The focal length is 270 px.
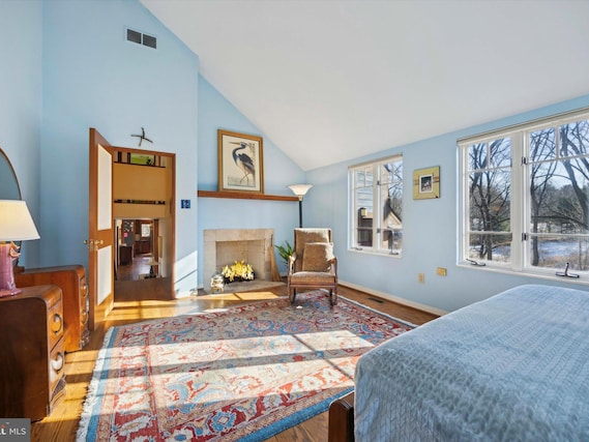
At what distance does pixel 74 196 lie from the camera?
326 centimetres

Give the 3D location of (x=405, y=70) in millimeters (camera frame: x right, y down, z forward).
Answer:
(1093, -1483, 2708)

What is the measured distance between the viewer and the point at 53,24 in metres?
3.18

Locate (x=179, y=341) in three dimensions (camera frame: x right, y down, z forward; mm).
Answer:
(-1048, 1094, 2458)

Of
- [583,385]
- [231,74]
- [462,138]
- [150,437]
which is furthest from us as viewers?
[231,74]

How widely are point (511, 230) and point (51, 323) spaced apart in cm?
379

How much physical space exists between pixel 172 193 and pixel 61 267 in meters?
1.71

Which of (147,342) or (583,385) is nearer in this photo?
(583,385)

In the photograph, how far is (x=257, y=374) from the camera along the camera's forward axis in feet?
6.37

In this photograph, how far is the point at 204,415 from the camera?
1.53 metres

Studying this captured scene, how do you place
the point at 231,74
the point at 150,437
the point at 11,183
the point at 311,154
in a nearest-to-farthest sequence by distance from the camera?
1. the point at 150,437
2. the point at 11,183
3. the point at 231,74
4. the point at 311,154

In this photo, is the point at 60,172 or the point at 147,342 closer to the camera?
the point at 147,342

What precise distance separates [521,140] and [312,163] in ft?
10.2

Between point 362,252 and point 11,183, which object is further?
point 362,252

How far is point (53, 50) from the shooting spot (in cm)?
318

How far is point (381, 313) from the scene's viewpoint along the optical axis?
3226mm

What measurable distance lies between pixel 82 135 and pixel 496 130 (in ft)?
15.3

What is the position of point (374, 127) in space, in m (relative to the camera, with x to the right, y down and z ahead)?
(1.04, -1.22, 3.59)

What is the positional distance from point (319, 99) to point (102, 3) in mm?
3019

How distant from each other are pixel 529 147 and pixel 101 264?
4.50 m

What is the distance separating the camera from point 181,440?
1.35m

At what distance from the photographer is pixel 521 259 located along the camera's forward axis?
8.64 feet

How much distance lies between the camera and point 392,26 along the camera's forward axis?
2411 millimetres
